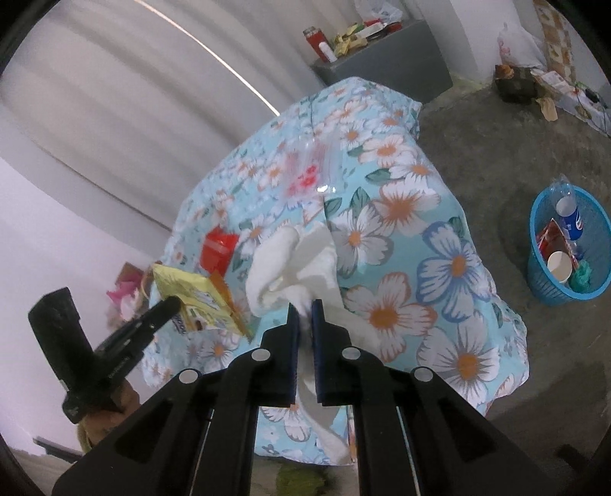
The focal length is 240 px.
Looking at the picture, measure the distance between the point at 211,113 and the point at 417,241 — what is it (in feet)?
3.997

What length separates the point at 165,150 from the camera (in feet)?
3.494

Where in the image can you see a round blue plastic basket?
[542, 282]

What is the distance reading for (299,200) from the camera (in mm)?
276

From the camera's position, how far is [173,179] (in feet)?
3.983

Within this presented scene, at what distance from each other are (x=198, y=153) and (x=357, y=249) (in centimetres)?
125.8

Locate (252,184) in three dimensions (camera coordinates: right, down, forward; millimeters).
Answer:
(-87, -118, 387)

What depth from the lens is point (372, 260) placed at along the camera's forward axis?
192mm

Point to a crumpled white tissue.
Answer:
[294, 263]

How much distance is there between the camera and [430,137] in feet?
2.612

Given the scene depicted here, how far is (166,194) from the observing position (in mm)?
1266

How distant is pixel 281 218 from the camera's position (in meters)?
0.280

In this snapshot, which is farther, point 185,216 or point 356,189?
point 185,216

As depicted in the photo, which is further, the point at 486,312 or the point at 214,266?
the point at 214,266

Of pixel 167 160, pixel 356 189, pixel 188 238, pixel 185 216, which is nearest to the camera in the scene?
pixel 356 189

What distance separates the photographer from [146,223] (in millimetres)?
1320

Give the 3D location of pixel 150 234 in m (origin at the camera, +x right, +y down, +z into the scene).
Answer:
(-1.011, -0.124, 1.319)

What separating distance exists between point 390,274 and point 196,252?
1.171 ft

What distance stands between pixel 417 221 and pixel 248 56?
1.121 m
